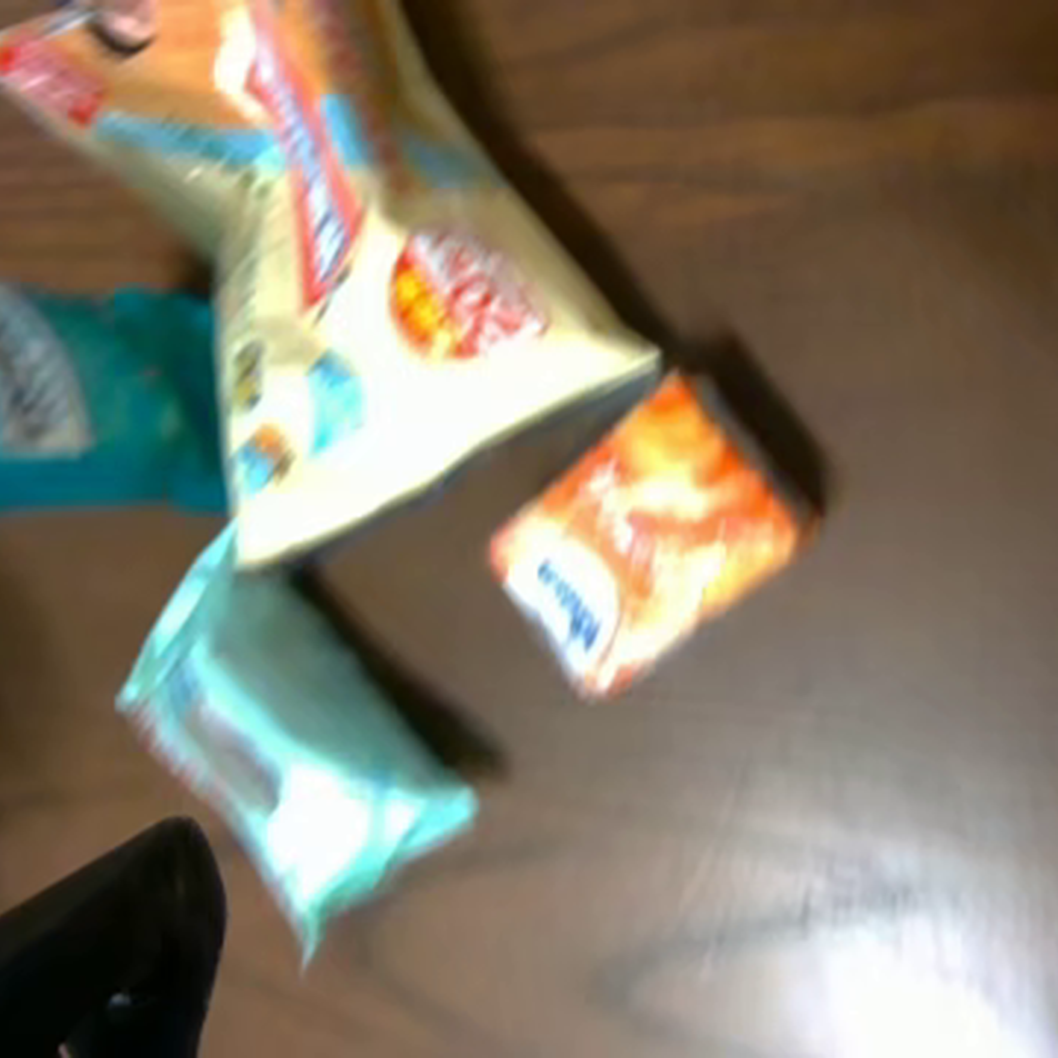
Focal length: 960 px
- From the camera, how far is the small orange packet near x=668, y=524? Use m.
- 0.235m.
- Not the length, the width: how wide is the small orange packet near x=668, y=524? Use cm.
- 5.1cm.
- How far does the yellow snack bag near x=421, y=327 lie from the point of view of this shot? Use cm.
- 23.8cm.
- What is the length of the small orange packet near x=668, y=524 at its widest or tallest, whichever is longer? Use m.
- 0.073m.
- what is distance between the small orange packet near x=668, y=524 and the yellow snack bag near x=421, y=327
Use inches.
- 3.1in.
